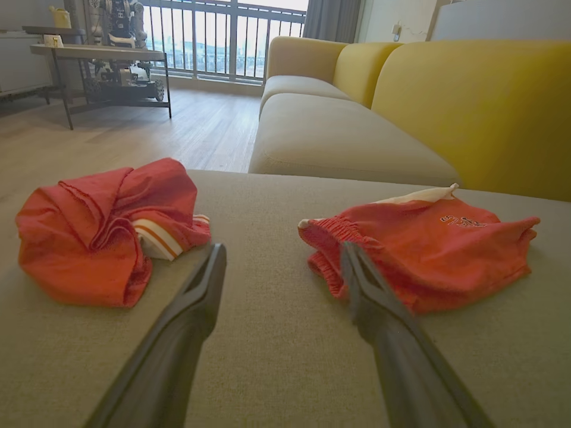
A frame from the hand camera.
Point (242, 224) sits deeper in the scene than the crumpled garment at (102, 232), by 92 millimeters.
The vector from point (204, 64) to the shorts at (423, 249) has a length of 3727 millimeters.
From the lens, point (288, 25) is about 3193 millimeters away.
The distance between the lens and the shorts at (423, 249) is 308 millimeters.
The distance separating the crumpled garment at (102, 232) and point (91, 358) is roughly 111 millimeters.
From where the picture was taken, point (125, 233) is about 275 millimeters away.
The distance from the camera to point (569, 44) is 604 millimeters.
The distance between the lens and point (204, 64) is 3370 millimeters.
